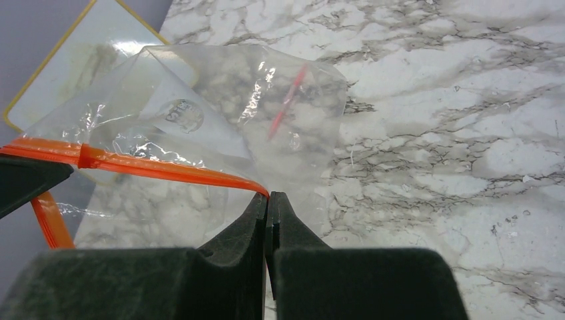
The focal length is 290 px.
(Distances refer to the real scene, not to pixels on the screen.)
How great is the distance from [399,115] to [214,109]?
307 mm

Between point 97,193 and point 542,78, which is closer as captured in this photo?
point 542,78

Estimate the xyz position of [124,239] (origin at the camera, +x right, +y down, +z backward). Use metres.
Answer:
(-0.298, 0.145, -0.534)

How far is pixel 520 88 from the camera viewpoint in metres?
0.34

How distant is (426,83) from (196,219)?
15.80 inches

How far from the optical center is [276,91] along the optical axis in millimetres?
488

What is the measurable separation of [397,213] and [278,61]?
0.32 metres

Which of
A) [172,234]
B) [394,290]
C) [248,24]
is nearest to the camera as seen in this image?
[394,290]

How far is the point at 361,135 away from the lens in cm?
40.2

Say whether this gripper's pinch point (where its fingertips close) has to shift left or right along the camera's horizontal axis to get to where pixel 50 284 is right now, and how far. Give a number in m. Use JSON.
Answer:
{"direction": "left", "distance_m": 0.019}

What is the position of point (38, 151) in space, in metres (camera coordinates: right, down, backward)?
(-0.151, -0.007, -0.175)

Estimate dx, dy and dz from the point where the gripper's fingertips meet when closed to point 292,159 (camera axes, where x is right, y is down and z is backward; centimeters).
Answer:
(1.8, -2.2, -28.7)

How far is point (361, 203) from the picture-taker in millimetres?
375

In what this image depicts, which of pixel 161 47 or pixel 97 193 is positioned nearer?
pixel 161 47

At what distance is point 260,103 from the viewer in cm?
49.4

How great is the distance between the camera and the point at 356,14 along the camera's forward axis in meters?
0.47

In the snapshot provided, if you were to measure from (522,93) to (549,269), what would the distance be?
193 mm

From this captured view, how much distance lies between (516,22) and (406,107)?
167 mm

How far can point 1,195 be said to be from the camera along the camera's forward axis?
0.18 meters

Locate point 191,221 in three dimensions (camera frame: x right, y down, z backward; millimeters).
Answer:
(-156, 99, -482)

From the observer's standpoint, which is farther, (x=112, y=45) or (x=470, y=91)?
(x=112, y=45)

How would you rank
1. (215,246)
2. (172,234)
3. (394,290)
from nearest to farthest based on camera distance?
(394,290) → (215,246) → (172,234)

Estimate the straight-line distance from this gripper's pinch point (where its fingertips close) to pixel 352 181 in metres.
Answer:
0.26

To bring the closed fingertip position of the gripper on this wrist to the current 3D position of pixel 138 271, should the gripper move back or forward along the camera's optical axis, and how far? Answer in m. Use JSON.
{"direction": "back", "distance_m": 0.117}

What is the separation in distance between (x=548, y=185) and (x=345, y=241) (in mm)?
224

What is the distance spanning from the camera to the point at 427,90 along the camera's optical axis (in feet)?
1.25

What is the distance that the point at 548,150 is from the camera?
1.010ft
